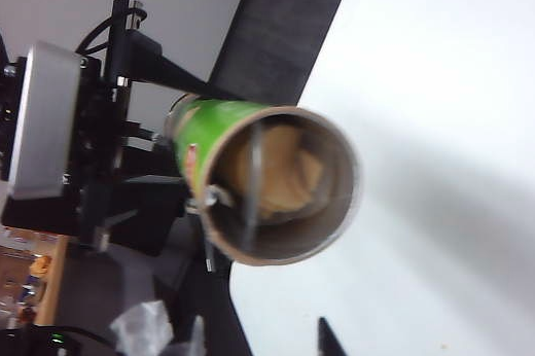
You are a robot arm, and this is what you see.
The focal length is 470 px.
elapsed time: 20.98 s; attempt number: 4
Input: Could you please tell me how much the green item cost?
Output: I'm sorry, but the photo can't show its price.
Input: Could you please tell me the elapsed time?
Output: 20.98 s
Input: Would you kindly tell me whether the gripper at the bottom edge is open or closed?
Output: It appears to be open.
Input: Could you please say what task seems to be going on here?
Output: It looks like a robot is handling or pouring from an open can of chips, though I can't be certain.
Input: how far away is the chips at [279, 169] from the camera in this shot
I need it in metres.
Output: The chips at [279, 169] sits 0.213 meters from the camera.
